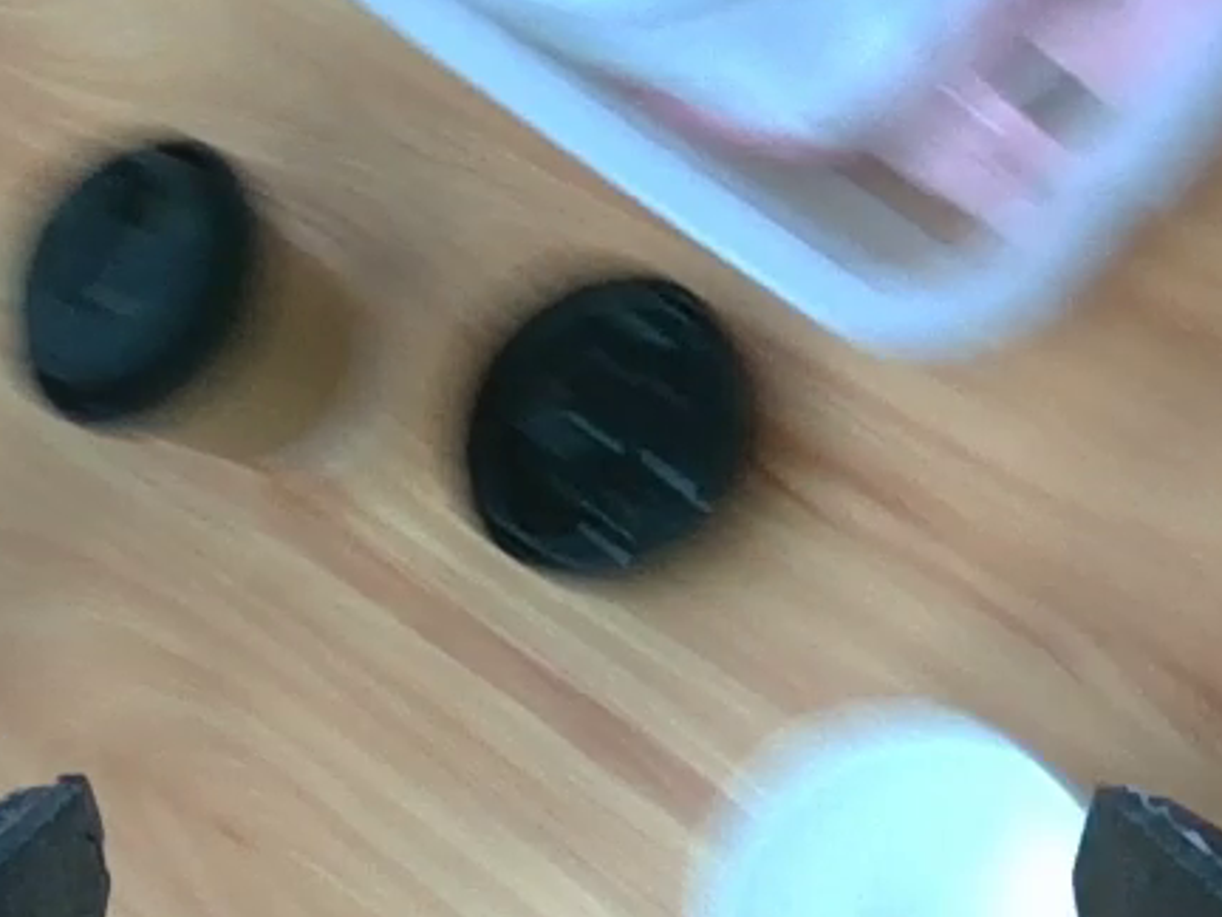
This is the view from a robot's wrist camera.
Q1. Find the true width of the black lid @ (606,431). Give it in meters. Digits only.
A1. 0.088

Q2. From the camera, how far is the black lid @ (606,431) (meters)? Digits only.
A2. 0.530

